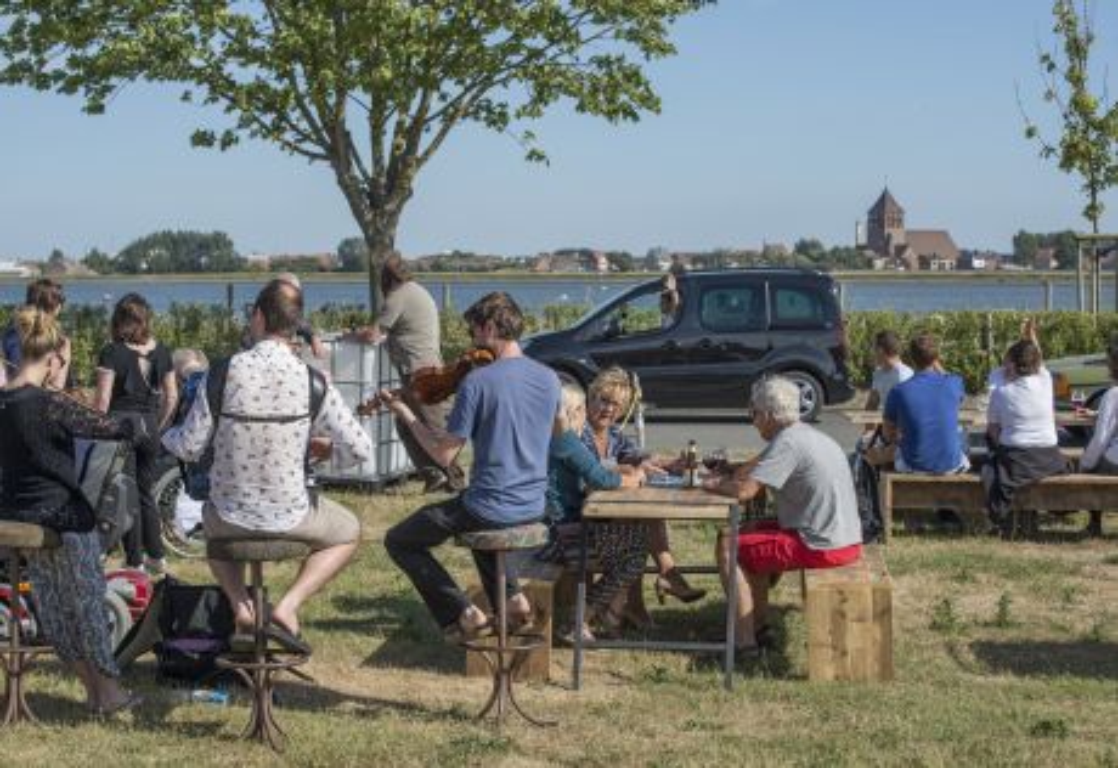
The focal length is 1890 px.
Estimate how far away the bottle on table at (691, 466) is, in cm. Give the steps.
Edge pixels: (690, 439), (692, 487)
Actual span: about 24.6 cm
Span in pixels = sqrt((692 - 690)^2 + (487 - 439)^2) = 48 px
Distance = focal length * actual span / span in pixels = 1890 * 24.6 / 48 = 968.6 cm
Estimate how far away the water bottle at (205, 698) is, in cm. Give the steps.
Edge pixels: (186, 693), (230, 698)
Actual span: about 18.8 cm
Span in pixels = sqrt((230 - 186)^2 + (698 - 693)^2) = 44 px
Distance = focal length * actual span / span in pixels = 1890 * 18.8 / 44 = 807.5 cm
